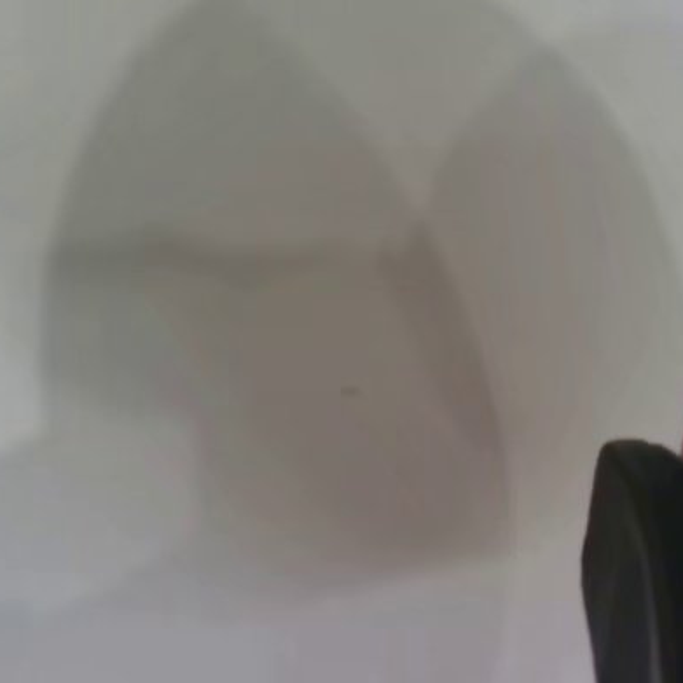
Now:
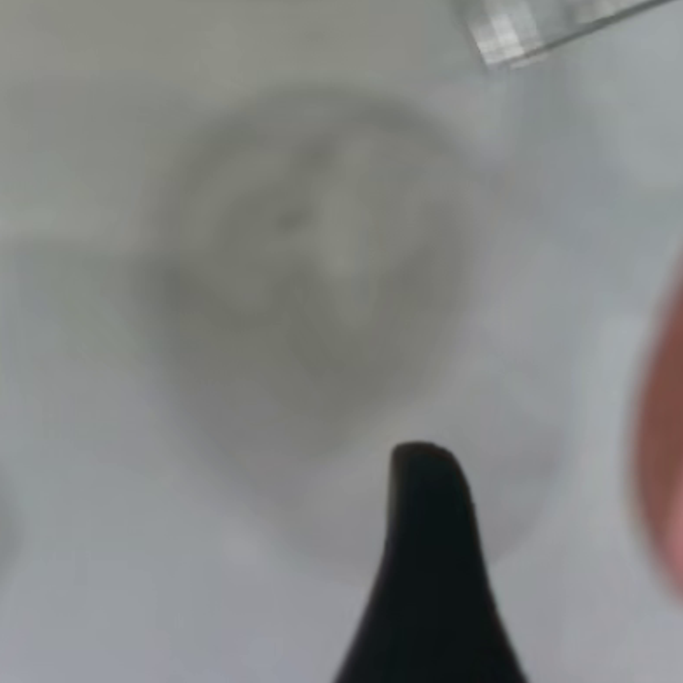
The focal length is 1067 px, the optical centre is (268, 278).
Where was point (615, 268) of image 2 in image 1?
out of view
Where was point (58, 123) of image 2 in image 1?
[660, 349]
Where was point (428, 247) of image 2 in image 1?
out of view
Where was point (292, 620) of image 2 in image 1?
out of view
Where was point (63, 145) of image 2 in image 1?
[659, 370]
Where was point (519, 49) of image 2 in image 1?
out of view
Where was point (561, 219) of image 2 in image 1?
out of view
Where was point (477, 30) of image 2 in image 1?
out of view
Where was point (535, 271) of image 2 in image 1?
out of view
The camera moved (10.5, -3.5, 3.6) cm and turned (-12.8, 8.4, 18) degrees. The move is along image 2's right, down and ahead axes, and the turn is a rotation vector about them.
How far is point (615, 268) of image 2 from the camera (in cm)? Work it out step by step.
In image 1: out of view, so can't triangulate
Depth: about 44.7 cm
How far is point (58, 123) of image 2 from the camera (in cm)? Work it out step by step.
In image 1: (660, 349)
Lens distortion: small
With the camera's turn undone = (660, 349) rotated by (12.8, -8.4, -18) degrees = (464, 16)
Shift in x = 464 - 58 = 406 px
Pixels from centre = 464 - 268 = 196 px
Depth = (focal length * move right - pixels from centre * move ahead) / shift = (1067 * 10.5 - 196 * 3.6) / 406 = (11203.5 - 705.6) / 406 = 10497.9 / 406 = 25.9 cm
